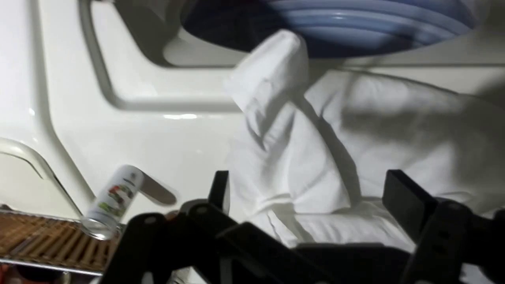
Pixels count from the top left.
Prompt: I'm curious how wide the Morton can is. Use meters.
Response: 0.038 m

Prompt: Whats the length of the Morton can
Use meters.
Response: 0.097 m

